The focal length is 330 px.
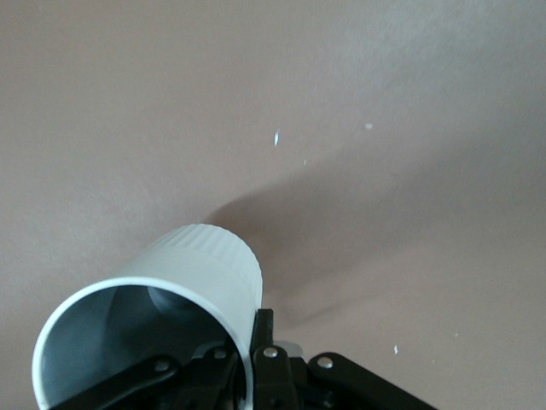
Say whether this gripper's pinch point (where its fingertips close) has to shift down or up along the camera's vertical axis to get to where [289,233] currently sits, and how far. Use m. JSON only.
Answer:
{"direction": "up", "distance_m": 0.040}

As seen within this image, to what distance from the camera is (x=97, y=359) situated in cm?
14.2

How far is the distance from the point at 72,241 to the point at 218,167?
129 millimetres

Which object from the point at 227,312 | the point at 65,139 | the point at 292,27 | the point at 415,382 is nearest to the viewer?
the point at 227,312

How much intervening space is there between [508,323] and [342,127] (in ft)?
0.634

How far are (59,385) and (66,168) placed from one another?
17.1cm

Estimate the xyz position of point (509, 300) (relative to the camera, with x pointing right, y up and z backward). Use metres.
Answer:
(0.174, -0.070, -0.243)

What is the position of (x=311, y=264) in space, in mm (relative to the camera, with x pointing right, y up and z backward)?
(27, -43, -246)

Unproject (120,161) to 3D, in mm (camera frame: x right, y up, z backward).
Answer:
(-112, 32, -238)

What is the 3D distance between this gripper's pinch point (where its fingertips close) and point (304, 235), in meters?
0.093

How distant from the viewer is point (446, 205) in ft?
0.763

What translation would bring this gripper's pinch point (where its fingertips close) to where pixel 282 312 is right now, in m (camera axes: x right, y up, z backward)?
(0.017, -0.022, -0.090)

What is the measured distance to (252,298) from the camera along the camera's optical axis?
0.149 meters

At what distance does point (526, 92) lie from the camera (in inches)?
8.50

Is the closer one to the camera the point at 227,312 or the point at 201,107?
the point at 227,312

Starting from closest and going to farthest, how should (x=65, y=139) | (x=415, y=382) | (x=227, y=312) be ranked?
(x=227, y=312)
(x=65, y=139)
(x=415, y=382)

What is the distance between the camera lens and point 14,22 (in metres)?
0.224

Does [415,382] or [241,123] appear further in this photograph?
[415,382]

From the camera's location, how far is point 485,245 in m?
0.236

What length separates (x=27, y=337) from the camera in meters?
0.270

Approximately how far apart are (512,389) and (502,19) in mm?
269

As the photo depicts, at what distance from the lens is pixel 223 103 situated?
22.8cm

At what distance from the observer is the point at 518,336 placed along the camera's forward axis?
248 mm

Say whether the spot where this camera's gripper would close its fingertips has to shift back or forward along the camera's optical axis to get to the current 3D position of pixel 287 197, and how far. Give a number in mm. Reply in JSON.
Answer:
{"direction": "forward", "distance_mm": 74}

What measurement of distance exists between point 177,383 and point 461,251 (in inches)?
8.43

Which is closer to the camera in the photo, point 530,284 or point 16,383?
point 530,284

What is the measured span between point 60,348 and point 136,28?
0.660 ft
